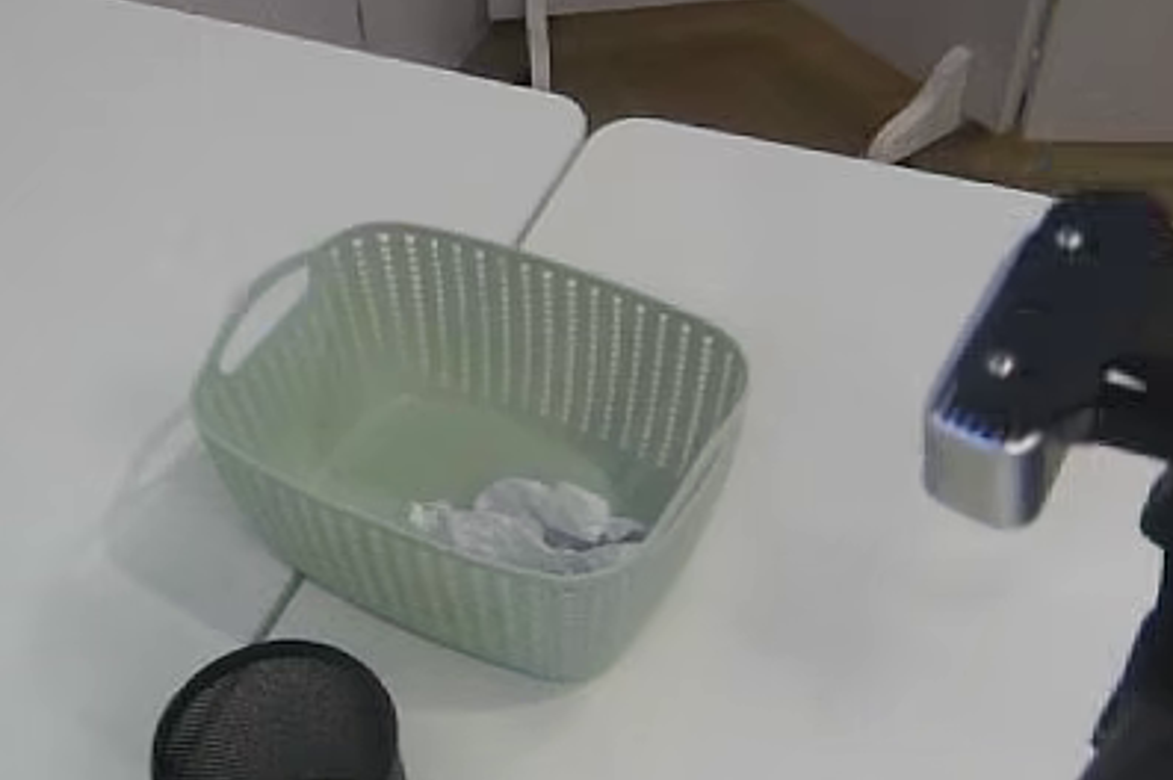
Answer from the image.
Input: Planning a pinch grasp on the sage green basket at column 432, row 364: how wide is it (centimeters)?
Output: Just about 17.1 cm.
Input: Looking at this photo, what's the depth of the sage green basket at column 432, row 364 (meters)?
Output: That's 0.695 m.
